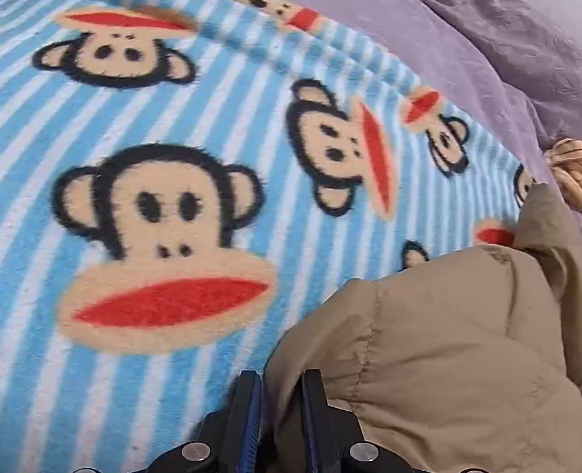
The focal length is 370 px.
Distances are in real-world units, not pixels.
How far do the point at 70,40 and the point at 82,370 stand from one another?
5.78 inches

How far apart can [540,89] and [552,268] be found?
532mm

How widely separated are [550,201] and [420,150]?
0.360 feet

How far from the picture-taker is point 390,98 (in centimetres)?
22.7

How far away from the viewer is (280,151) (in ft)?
0.531

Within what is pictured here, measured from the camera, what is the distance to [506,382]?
12.0 centimetres

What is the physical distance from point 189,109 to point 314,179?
64 millimetres

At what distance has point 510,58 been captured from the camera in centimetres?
53.0

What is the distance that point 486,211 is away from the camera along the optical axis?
25.1 cm

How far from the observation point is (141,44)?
0.495 feet

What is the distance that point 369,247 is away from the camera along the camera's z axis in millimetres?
170

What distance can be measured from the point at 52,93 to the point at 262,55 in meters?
0.111

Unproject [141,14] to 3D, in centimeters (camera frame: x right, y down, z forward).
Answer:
(-7.9, -12.4, 16.1)

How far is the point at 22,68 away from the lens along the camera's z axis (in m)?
0.111

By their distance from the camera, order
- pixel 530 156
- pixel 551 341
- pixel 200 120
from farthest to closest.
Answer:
pixel 530 156, pixel 551 341, pixel 200 120

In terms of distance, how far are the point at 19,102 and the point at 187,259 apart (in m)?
0.093

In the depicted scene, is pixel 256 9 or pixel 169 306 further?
pixel 256 9

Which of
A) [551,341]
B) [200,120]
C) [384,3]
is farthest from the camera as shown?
[384,3]

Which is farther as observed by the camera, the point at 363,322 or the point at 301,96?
the point at 301,96

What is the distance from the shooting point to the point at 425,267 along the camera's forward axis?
0.516 ft

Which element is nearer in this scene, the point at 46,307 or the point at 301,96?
the point at 46,307

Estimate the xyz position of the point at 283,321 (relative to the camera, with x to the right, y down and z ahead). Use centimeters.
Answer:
(-0.3, 3.0, 12.6)

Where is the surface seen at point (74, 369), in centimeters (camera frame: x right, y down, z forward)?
(-5.9, 3.4, 8.2)
